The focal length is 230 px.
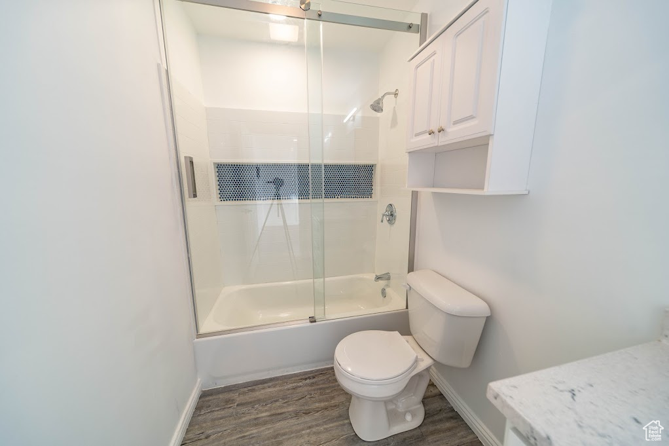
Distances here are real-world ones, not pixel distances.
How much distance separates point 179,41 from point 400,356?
2347mm

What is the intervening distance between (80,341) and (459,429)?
1.74m

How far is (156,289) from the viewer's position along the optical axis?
1.06m

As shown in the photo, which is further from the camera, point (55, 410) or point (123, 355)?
point (123, 355)

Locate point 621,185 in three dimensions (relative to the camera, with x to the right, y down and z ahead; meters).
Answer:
(0.85, -0.11, 0.67)

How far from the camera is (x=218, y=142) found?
2.01 metres

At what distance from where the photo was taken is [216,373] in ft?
4.99

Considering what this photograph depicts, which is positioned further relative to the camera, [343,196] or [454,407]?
[343,196]

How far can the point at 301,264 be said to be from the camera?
2326mm

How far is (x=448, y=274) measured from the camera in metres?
1.39

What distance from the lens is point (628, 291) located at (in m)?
0.67

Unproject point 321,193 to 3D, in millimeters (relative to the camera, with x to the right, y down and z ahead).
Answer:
(-117, -257, 1983)

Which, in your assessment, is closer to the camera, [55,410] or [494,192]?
[55,410]

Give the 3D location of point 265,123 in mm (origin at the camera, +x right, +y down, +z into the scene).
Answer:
(-629, -906, 2068)

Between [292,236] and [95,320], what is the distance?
162cm

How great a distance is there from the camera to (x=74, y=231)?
657mm

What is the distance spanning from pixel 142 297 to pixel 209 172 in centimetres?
126

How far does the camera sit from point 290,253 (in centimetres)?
231

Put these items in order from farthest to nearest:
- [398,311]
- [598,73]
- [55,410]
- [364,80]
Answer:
[364,80] → [398,311] → [598,73] → [55,410]

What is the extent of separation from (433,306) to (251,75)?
2278 millimetres

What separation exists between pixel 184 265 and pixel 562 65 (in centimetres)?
200

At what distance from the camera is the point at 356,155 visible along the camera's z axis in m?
2.21

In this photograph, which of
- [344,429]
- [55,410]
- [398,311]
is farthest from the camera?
[398,311]
